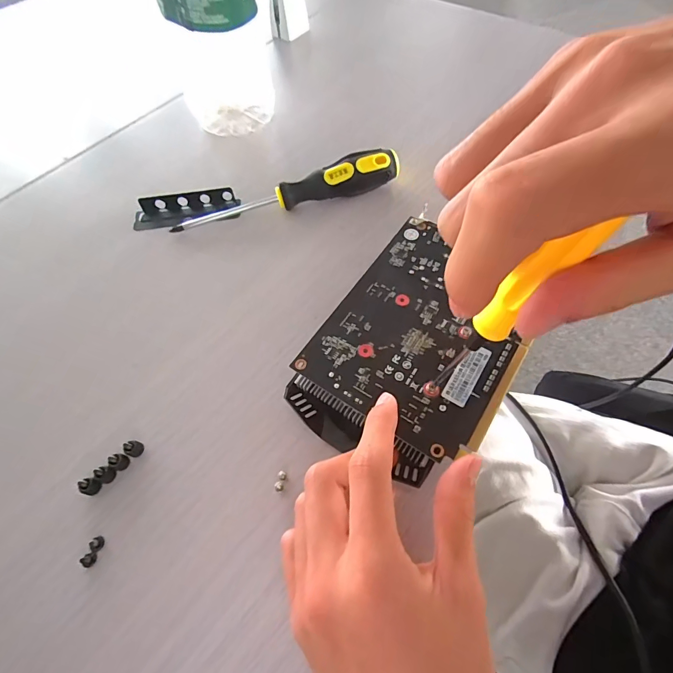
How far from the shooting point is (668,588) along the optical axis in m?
0.275

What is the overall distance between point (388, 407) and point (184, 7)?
350mm

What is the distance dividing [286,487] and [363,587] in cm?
9.3

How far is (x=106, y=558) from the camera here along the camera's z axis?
0.210 meters

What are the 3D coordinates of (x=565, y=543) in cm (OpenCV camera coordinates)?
(18.3, 16.6, 30.4)

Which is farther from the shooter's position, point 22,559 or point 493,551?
point 493,551

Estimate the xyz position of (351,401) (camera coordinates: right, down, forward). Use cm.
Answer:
(0.8, 3.6, 21.0)

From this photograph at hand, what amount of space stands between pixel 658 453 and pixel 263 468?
36.4 centimetres

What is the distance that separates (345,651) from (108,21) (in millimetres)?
996

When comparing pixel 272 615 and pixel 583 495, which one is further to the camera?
pixel 583 495

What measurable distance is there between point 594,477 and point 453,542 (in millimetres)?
278

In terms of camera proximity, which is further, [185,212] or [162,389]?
[185,212]

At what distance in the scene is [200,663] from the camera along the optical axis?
0.613ft

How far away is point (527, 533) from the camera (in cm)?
30.9

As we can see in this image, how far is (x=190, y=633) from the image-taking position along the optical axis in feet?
0.635

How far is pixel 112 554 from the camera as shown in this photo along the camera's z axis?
211 millimetres

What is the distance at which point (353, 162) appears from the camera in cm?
32.2

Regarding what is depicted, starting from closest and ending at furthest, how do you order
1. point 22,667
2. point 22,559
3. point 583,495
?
point 22,667 → point 22,559 → point 583,495

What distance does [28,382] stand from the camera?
0.259 metres

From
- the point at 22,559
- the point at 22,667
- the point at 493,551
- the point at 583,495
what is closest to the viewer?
the point at 22,667

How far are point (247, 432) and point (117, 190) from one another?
0.919 ft

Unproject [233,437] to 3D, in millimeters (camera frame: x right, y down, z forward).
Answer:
(-65, 64, 240)

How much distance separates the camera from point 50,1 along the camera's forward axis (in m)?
0.670
